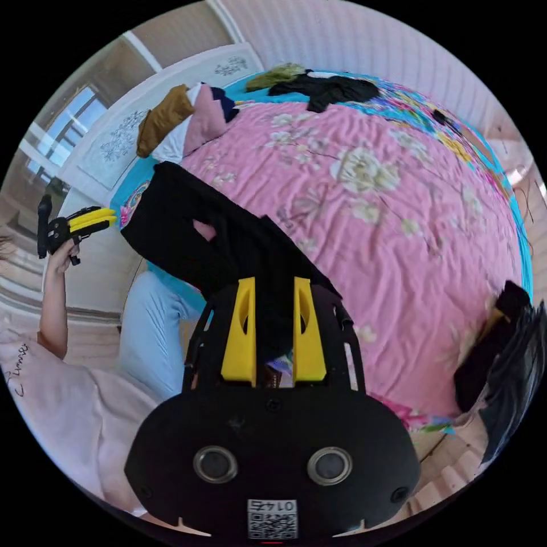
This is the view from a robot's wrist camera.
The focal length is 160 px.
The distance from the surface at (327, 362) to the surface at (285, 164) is 45.1 cm.
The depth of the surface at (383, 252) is 24.9 cm.
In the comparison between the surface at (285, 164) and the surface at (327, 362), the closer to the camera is the surface at (327, 362).
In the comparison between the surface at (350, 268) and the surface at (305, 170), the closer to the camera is the surface at (350, 268).
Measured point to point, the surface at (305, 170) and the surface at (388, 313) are 36.9 cm apart.
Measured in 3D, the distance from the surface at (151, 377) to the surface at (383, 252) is 58.4 cm.
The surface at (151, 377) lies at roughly 28.0 cm from the camera.
